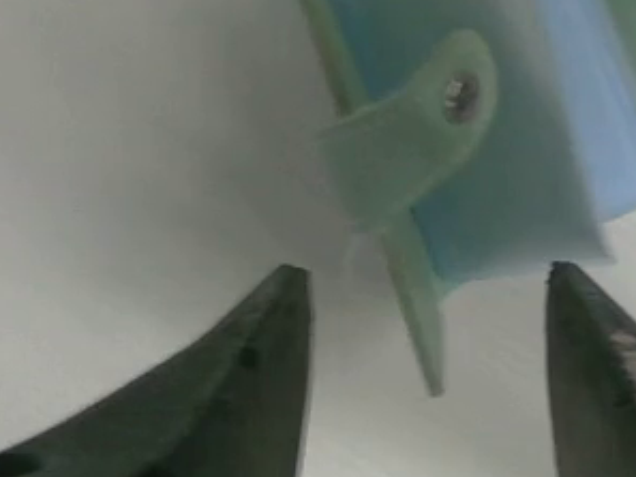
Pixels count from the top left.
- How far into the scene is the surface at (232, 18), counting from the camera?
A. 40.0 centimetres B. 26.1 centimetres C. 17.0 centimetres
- B
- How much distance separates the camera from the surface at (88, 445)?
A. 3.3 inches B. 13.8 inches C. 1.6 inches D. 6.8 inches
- A
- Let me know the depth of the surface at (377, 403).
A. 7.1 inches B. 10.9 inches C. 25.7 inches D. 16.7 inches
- B
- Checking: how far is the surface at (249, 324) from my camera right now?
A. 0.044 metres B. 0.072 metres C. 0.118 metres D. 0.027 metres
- C
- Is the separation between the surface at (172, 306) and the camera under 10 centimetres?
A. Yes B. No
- B
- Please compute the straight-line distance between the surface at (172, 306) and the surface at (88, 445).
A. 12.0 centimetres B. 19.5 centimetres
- B
